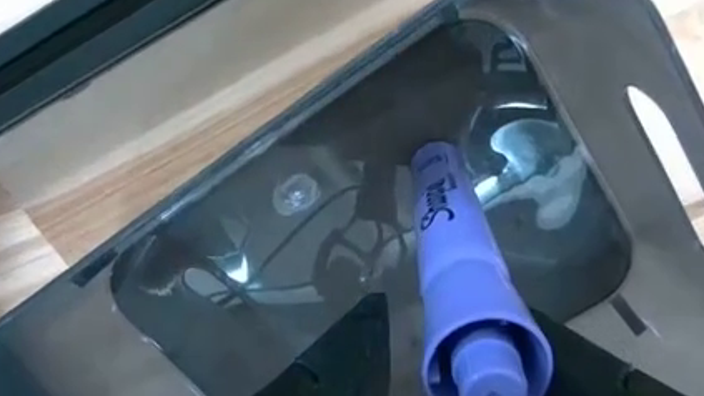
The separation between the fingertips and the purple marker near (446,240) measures 0.017m.
